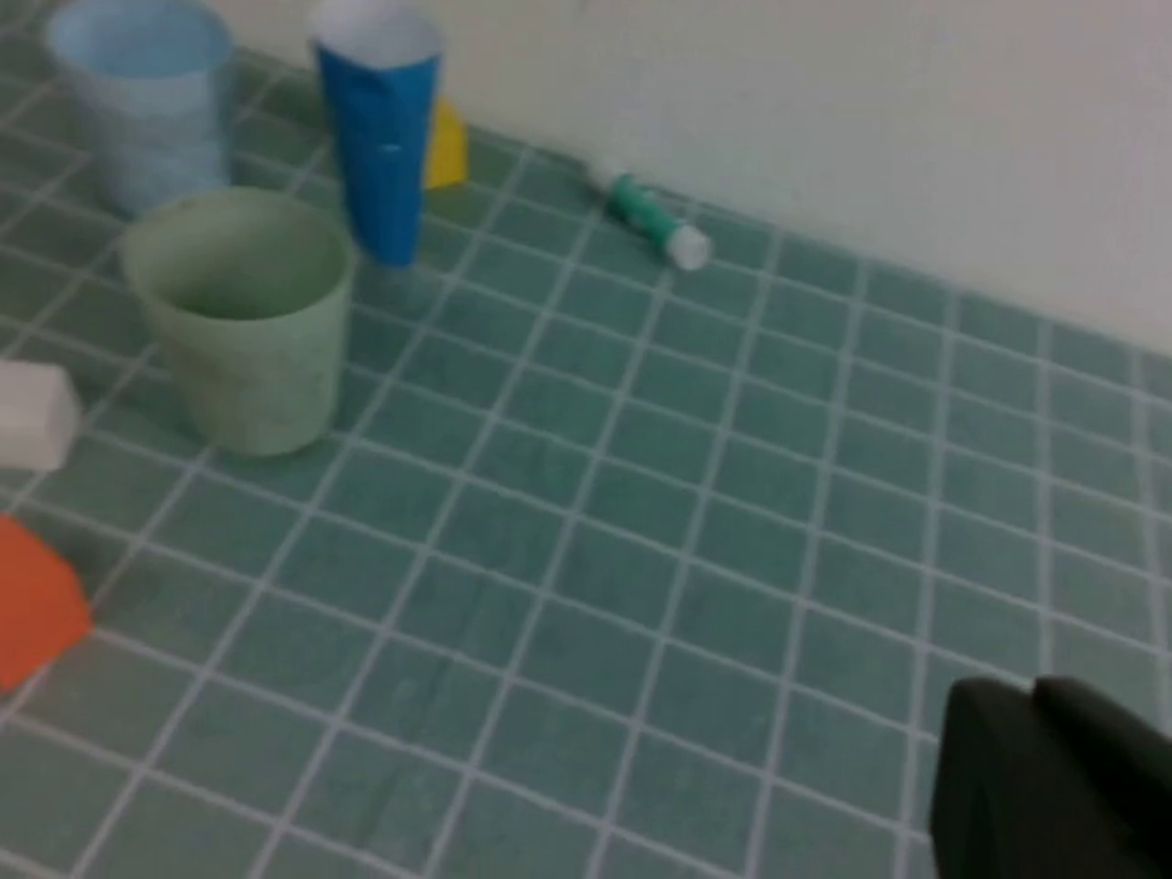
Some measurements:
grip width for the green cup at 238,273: 7.6 cm
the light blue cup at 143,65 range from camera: 51.7 cm
